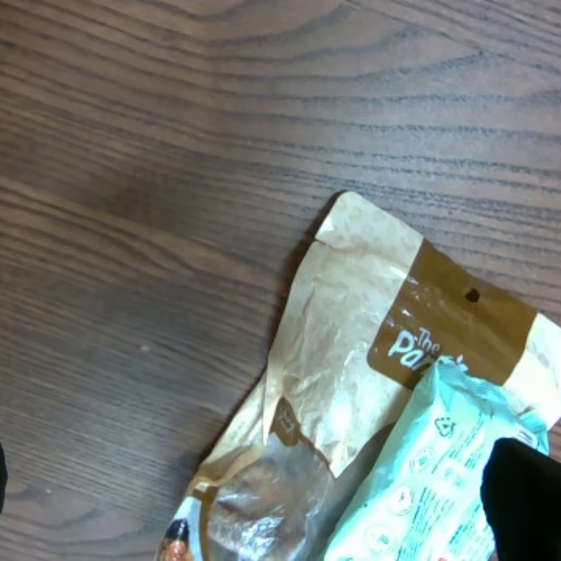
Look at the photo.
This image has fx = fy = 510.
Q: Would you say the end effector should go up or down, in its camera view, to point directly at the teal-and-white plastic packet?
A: Down
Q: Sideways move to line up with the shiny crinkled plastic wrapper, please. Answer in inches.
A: 2.6 inches right
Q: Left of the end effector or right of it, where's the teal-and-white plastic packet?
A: Right
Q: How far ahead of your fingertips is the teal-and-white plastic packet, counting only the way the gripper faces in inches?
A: 3.1 inches
